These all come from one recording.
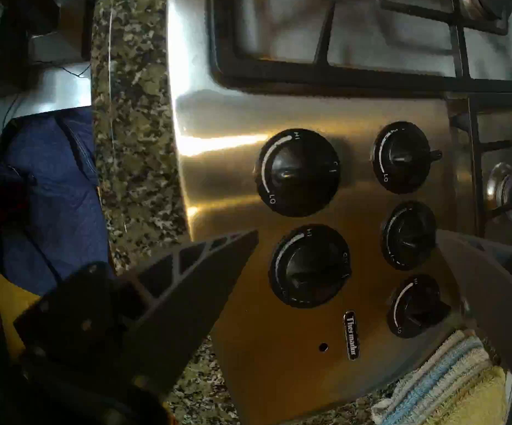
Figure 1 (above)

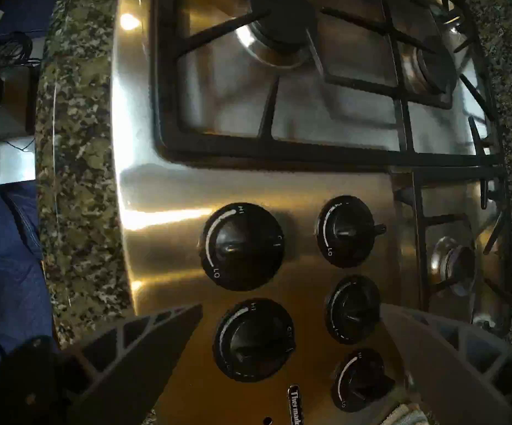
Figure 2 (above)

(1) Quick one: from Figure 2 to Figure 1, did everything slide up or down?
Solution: Up
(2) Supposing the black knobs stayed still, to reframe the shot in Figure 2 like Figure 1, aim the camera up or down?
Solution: Down
